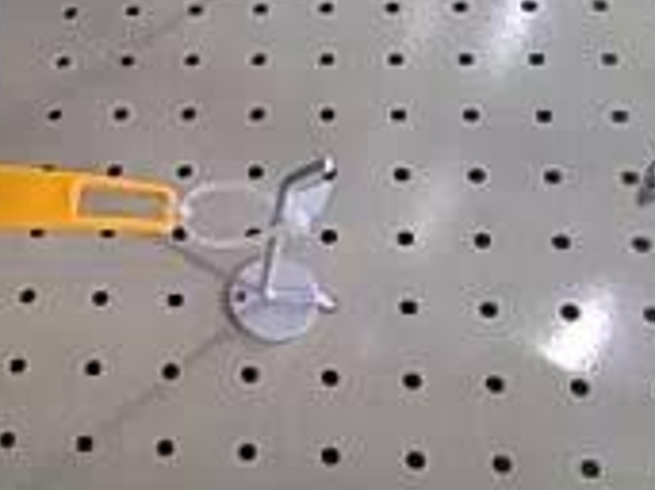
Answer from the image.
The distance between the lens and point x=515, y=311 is 12.7 inches.
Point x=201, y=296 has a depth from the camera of 12.3 inches.
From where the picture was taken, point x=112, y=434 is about 11.2 inches away.
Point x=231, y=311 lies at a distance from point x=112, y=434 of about 2.5 inches.
